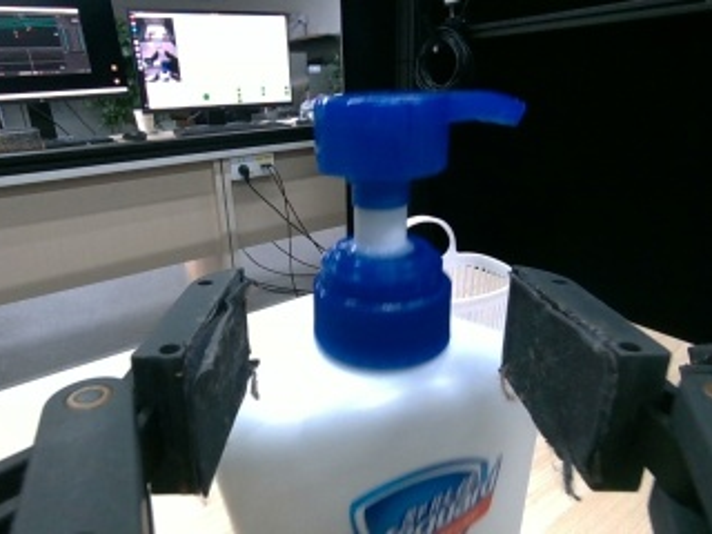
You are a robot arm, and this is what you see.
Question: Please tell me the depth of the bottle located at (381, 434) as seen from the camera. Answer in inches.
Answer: approx. 4.5 inches

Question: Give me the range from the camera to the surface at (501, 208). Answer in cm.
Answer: approx. 139.7 centimetres

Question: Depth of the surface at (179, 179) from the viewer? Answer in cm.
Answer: approx. 160.9 centimetres

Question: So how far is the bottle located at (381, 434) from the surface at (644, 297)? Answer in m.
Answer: approx. 1.255 metres

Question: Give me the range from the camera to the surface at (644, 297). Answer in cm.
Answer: approx. 116.8 centimetres

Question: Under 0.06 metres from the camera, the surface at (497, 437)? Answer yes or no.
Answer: no

